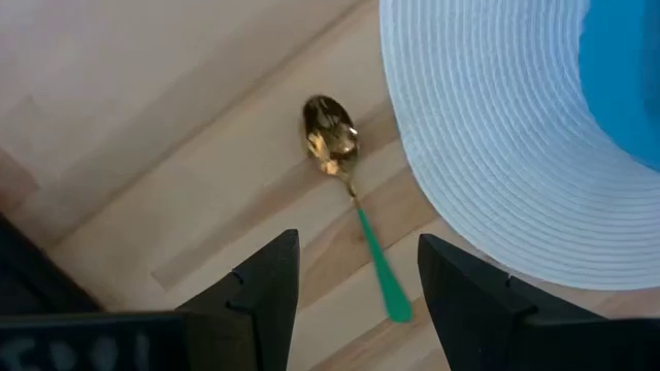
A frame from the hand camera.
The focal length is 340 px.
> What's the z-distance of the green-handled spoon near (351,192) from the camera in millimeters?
It's roughly 222 mm from the lens.
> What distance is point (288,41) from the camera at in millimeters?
It's roughly 199 mm from the lens.
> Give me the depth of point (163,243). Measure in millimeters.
Depth: 225 mm.
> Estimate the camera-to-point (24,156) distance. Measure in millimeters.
207 mm or so.
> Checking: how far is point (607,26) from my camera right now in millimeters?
201 mm, roughly.
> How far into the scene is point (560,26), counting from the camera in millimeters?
Estimated at 202 mm.
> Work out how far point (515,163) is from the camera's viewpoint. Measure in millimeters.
The camera is 221 mm from point (515,163).
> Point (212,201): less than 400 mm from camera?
Yep
